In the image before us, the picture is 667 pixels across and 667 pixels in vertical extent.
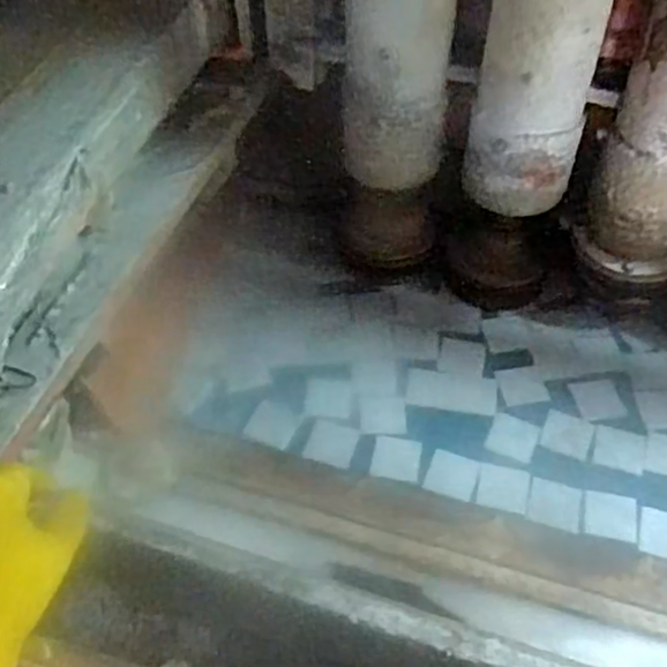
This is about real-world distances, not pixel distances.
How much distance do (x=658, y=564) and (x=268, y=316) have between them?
46.6 centimetres

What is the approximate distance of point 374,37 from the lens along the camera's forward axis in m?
0.65

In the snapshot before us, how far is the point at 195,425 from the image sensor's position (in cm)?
75.4

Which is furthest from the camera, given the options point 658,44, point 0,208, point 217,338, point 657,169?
point 217,338

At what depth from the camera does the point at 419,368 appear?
2.623ft

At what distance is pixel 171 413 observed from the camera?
761 mm

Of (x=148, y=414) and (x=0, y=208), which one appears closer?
(x=0, y=208)

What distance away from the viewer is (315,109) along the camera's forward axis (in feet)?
2.75

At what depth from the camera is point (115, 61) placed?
1.951ft

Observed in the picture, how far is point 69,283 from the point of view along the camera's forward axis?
591 millimetres

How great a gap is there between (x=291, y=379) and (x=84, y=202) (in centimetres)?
30.6

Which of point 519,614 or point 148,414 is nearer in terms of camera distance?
point 519,614

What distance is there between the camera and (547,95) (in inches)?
25.24

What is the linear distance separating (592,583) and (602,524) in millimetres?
55

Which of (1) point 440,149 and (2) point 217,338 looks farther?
(2) point 217,338

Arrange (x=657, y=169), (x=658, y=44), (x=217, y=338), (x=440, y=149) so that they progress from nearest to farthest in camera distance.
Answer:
(x=658, y=44) → (x=657, y=169) → (x=440, y=149) → (x=217, y=338)

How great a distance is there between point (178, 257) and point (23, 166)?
12.98 inches

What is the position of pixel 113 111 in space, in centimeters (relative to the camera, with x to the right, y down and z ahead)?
(-16.8, -16.9, 57.7)

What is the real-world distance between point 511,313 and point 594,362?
4.06 inches

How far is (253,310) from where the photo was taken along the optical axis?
0.85 metres

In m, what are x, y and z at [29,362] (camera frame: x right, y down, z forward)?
(-0.220, 0.021, 0.543)

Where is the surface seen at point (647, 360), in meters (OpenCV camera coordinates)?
(0.337, 0.029, 0.803)

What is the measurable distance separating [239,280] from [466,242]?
26.1cm
